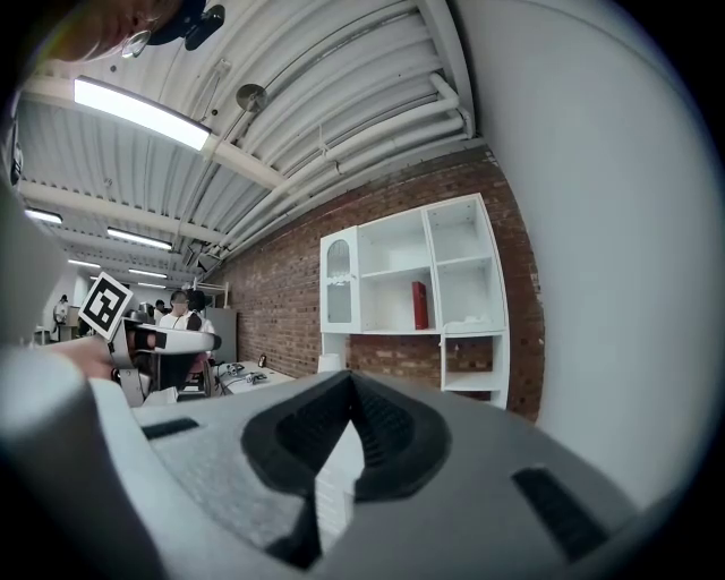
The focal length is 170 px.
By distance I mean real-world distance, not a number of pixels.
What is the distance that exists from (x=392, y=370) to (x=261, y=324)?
1724 millimetres

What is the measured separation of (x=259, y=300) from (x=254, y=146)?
1.769 meters

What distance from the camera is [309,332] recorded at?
1.521 m

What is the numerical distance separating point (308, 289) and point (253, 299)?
3.807ft

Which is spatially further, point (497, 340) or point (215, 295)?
point (215, 295)

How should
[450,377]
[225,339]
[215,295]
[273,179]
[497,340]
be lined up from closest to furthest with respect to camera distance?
[497,340], [450,377], [273,179], [225,339], [215,295]

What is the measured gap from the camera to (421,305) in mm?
859

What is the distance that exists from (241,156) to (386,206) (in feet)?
4.808

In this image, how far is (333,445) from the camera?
0.083 m

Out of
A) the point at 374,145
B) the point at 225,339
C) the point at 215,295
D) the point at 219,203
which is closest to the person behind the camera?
the point at 374,145

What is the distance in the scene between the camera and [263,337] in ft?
6.325

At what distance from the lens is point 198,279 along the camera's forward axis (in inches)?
136.97

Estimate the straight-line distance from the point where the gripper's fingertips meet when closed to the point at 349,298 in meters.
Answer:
0.871

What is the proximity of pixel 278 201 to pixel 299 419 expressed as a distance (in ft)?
6.790

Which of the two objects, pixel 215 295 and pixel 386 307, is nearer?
pixel 386 307

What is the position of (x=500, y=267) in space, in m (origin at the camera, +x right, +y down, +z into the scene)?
(0.612, -0.093, 0.613)

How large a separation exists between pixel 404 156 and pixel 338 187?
641 millimetres

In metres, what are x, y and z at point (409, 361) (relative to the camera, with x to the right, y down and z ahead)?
(0.333, 0.472, 1.039)

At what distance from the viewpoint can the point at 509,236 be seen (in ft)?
2.667

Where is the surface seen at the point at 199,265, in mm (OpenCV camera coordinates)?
(-3082, -463, 2624)

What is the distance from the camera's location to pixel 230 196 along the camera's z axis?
1.778 meters

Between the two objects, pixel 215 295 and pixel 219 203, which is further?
pixel 215 295

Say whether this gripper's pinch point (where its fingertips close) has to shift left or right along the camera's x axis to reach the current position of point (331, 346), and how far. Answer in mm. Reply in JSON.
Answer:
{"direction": "left", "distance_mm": 168}

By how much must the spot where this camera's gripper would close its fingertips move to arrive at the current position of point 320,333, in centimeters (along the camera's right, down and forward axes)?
(-32.7, 33.5, 134.8)

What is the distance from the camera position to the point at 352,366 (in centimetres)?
125.0

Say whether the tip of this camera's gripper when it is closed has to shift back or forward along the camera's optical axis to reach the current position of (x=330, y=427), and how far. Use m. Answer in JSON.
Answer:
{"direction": "back", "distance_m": 0.024}

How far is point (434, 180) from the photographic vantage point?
3.611 ft
